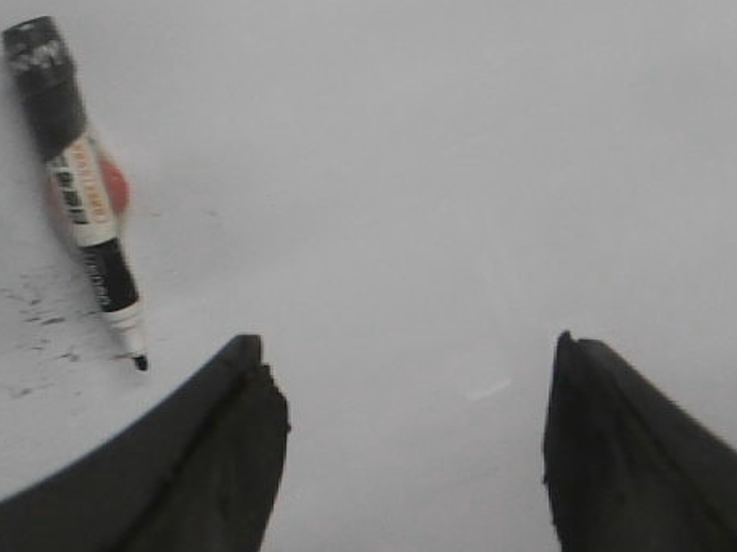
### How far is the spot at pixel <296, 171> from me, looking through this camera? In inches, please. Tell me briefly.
13.1 in or so.

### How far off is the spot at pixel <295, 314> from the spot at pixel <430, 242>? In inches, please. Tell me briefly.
Around 2.7 in.

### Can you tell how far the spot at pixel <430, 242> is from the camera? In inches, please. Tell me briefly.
Somewhere near 14.1 in.

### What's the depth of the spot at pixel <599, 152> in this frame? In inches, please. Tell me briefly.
Depth: 14.2 in.

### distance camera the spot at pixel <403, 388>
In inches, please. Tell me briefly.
Roughly 15.1 in.

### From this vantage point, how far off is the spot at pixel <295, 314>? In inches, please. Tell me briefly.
Close to 14.0 in.

